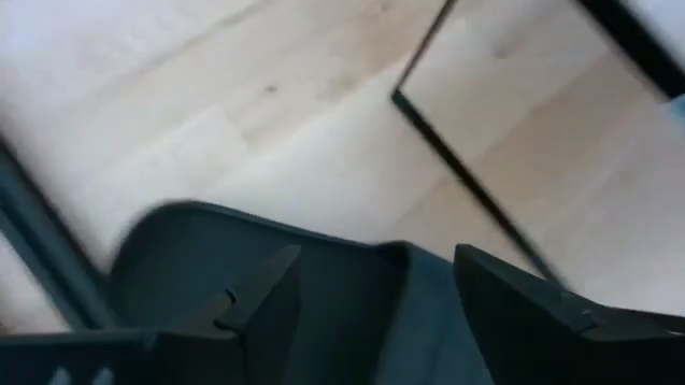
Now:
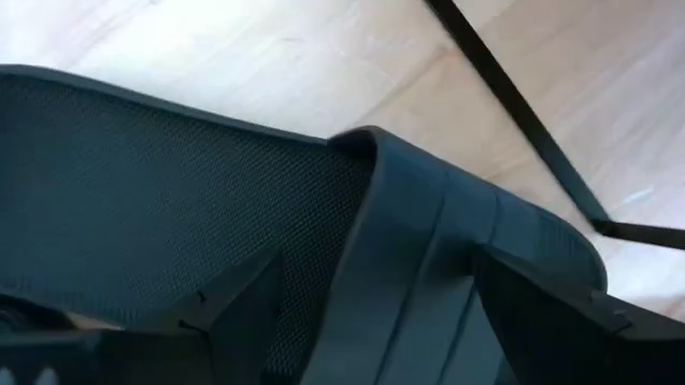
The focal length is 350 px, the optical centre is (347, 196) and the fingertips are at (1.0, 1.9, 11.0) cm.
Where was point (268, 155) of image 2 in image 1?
[335, 257]
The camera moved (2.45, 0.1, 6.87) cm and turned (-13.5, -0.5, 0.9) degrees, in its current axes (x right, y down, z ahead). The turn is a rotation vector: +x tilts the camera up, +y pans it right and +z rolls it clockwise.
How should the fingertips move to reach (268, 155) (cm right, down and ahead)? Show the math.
Match in image 1: (335, 257)
Lens distortion: small
Without the rotation = (335, 257) rotated by (13.5, 0.5, -0.9) degrees = (339, 174)
Parallax in x = 339 - 268 = 71 px
Pixels from centre = 339 - 347 = -8 px
Depth = (focal length × move right - pixels from centre × move ahead) / parallax = (350 × 2.45 - (-8) × 6.87) / 71 = (857.5 - (-54.96)) / 71 = 912.46 / 71 = 12.9 cm
Right of the camera = (x - centre x) × depth / focal length = (268 - 347) × 12.9 / 350 = -2.9 cm
Down from the camera = (y - centre y) × depth / focal length = (155 - 196) × 12.9 / 350 = -1.5 cm
From the fingertips = (right, down, depth) - fingertips = (-2.9, -1.5, 12.9) - (1.0, 1.9, 11.0) = (-3.9, -3.4, 1.9) cm
If I closed now, would that point be between the fingertips? no
